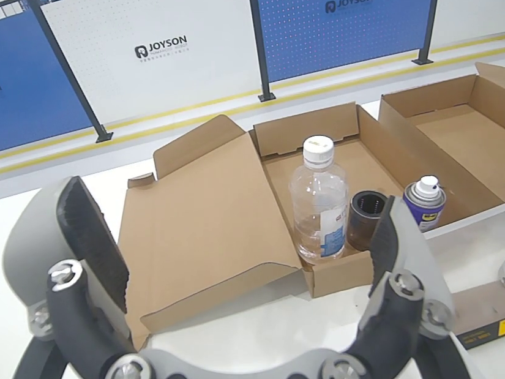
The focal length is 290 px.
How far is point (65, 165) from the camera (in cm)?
226.4
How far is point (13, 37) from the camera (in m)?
1.996
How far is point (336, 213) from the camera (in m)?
0.324
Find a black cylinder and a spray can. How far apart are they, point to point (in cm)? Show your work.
Black cylinder: pixel (366, 207), depth ≈ 38.7 cm
Spray can: pixel (423, 196), depth ≈ 32.5 cm
Offset across the image ≈ 4.2 cm
Depth offset = 38.7 - 32.5 = 6.2 cm
Distance = √(offset across the image² + depth offset²) = √(4.2² + 6.2²) = 7.5 cm
